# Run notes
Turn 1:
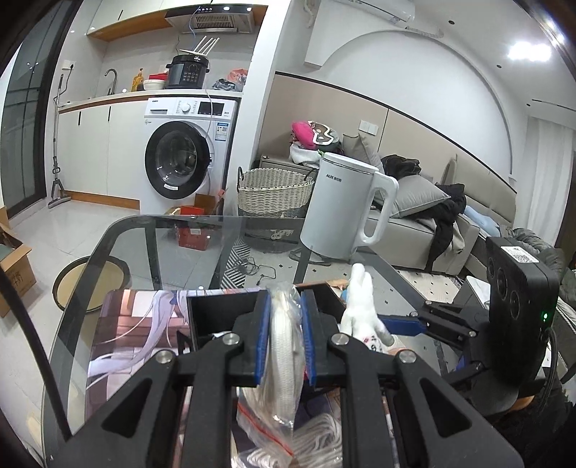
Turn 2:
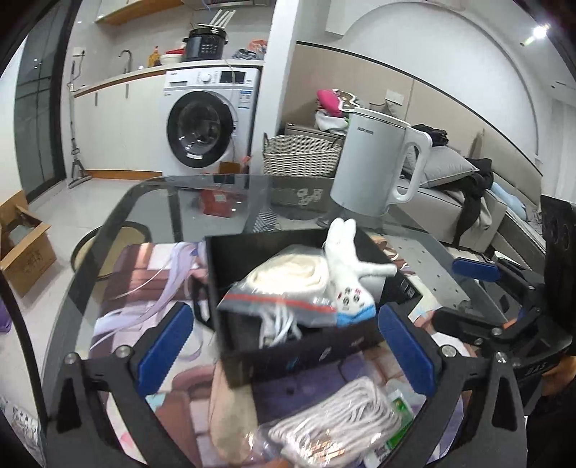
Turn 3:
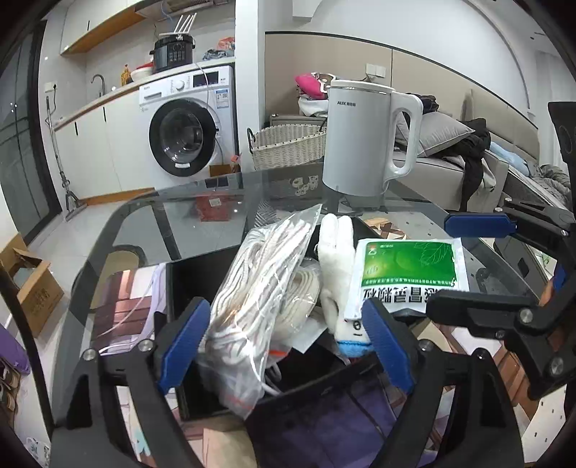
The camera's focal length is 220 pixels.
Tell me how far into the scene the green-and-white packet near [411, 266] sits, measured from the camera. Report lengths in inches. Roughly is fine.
About 5 inches
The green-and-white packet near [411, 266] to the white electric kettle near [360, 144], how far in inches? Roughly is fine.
About 12 inches
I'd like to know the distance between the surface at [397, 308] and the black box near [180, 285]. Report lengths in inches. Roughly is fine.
About 6 inches
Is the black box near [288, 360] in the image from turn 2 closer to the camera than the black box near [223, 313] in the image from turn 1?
Yes
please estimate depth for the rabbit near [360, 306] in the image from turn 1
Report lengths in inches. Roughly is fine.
About 7 inches
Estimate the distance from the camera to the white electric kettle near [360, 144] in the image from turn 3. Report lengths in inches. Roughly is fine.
About 14 inches
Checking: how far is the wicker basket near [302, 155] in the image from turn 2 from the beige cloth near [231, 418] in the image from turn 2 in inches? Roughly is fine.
About 42 inches
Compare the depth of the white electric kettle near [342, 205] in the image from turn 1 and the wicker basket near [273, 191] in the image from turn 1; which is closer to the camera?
The white electric kettle
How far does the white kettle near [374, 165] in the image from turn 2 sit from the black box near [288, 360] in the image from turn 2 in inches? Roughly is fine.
About 16 inches
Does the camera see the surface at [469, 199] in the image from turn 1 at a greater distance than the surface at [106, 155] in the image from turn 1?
Yes
